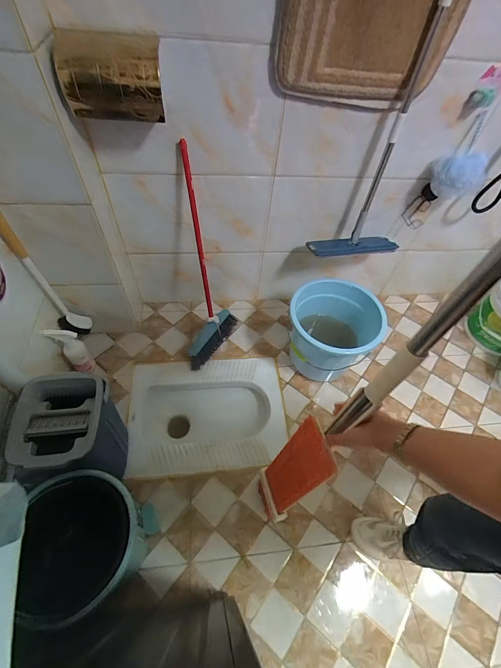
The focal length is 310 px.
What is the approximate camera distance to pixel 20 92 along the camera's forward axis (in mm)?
605

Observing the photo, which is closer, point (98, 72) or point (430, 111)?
point (98, 72)

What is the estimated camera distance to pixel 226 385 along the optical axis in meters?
1.211

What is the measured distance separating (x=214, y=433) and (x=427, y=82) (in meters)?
1.280

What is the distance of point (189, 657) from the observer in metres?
0.695

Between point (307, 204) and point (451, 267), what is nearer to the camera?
point (307, 204)

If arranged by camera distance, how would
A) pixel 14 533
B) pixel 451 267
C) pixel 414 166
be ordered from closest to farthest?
pixel 14 533, pixel 414 166, pixel 451 267

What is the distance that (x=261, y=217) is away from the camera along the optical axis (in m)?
1.064

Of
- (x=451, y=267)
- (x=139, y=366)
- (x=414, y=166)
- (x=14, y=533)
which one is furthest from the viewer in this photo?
(x=451, y=267)

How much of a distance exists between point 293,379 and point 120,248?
2.616ft

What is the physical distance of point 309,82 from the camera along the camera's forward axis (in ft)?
2.408

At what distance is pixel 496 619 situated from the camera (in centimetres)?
84.2

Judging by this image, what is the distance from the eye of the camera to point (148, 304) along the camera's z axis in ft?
4.369

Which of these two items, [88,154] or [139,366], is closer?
[88,154]

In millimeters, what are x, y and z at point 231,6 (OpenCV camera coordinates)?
(-42, -730, 689)

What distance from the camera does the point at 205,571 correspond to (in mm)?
856

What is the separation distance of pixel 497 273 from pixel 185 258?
3.438 feet

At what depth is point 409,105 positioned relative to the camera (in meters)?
0.805

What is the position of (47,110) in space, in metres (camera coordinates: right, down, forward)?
(-0.422, -0.465, 0.641)

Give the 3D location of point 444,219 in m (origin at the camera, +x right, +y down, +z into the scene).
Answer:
(0.709, -0.419, 1.129)

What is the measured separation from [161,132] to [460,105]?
0.806 meters

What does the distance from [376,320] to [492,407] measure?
61.0 centimetres

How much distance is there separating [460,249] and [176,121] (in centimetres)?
119.1
